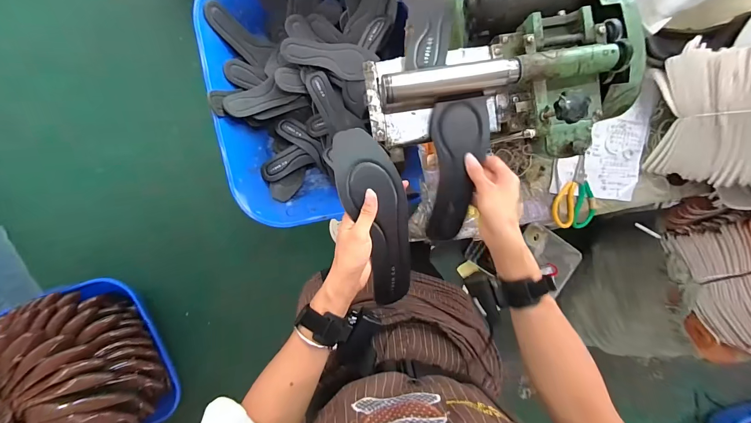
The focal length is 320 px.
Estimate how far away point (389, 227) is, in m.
0.405
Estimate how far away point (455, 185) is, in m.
0.456
